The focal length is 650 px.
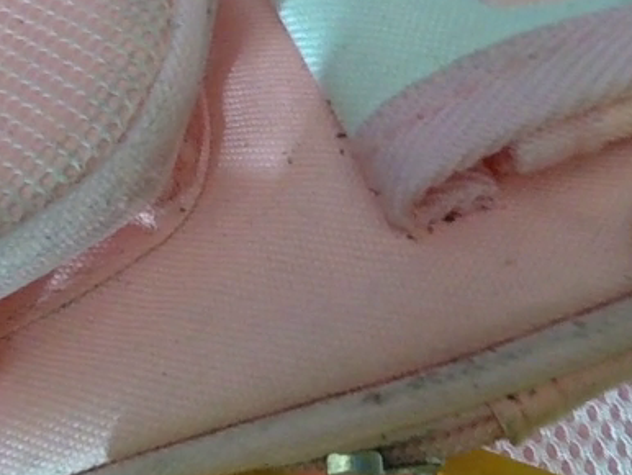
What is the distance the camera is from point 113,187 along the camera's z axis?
7.4cm

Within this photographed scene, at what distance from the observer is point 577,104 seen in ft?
0.216

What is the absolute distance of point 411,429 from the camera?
7.2 cm

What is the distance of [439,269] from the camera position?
2.81 inches

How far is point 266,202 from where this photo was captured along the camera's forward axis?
0.078 metres

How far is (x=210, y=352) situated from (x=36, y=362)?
0.022 m

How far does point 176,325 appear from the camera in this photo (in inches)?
2.98

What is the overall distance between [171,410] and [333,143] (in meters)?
0.036

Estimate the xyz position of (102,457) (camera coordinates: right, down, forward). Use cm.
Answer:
(-2.4, 2.5, 7.4)

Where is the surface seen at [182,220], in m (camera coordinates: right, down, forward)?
(-0.016, -0.002, 0.080)

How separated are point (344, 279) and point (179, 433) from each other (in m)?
0.026

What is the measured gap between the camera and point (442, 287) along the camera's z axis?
0.071 metres

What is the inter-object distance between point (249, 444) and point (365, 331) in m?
0.018

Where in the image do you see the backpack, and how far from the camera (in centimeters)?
(323,292), 7.2 centimeters

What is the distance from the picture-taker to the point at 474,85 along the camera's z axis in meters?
0.068
